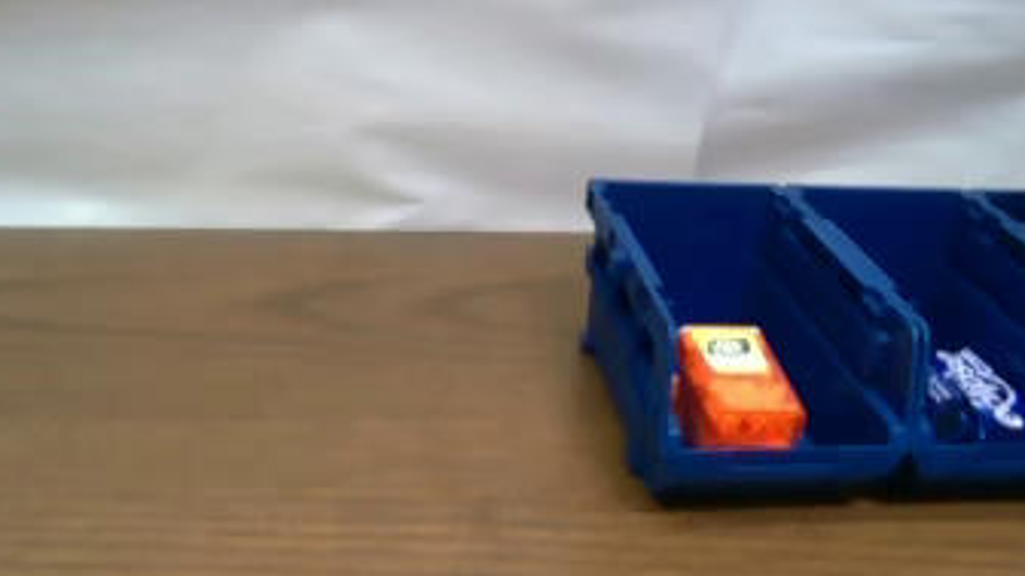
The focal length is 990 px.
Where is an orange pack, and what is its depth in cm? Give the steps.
Pixel: (736, 406)
Edges: (678, 387), (788, 387)
Size in pixels = 788 - 678 = 110 px
True size ≈ 4.4 cm
Depth = focal length * true size / size in pixels = 990 * 4.4 / 110 = 39.6 cm
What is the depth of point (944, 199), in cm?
49.8
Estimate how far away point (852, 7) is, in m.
0.569
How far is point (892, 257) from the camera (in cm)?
51.6
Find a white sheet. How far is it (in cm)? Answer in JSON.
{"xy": [352, 28], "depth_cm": 55.5}
